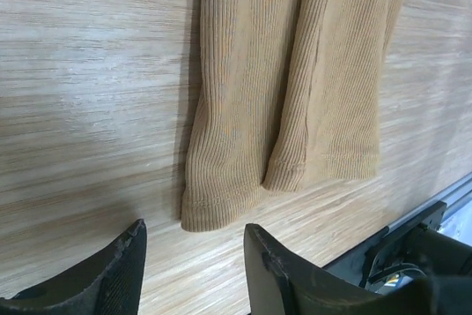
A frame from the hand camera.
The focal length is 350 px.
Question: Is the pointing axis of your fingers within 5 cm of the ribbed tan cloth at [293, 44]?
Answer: No

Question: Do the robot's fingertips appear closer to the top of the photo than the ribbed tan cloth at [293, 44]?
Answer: No.

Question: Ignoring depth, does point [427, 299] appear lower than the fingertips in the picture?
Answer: Yes.

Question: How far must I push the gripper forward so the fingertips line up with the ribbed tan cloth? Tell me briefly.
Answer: Looks like 8 cm.

